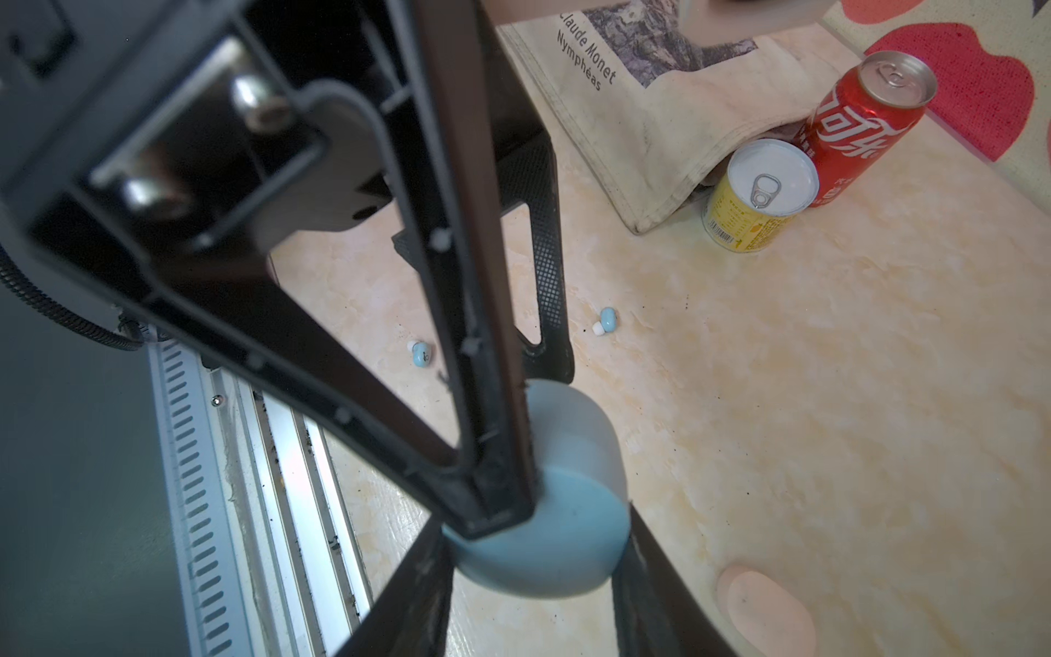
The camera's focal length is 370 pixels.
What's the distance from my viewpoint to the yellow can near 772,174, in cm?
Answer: 31.9 cm.
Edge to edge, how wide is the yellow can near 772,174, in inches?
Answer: 2.6 in.
